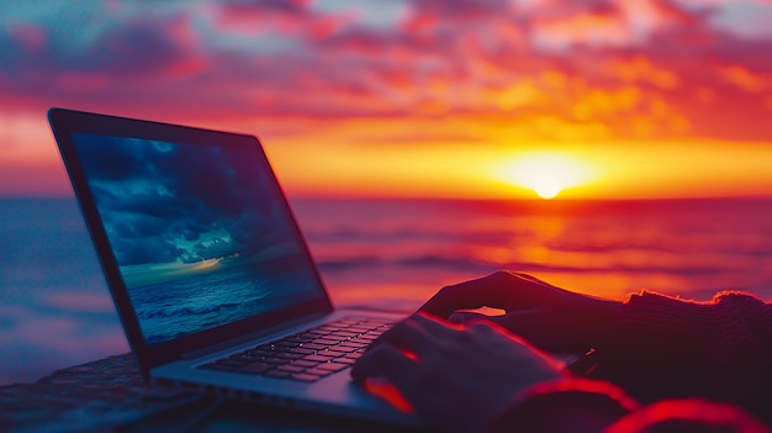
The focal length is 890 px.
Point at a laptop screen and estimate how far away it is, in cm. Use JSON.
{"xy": [195, 232], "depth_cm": 73.1}
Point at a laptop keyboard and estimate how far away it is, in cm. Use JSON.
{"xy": [306, 350], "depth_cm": 65.8}
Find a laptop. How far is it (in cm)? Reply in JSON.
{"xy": [215, 267], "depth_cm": 73.7}
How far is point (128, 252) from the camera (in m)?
0.654
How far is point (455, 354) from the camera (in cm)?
52.1
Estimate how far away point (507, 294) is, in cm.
69.5
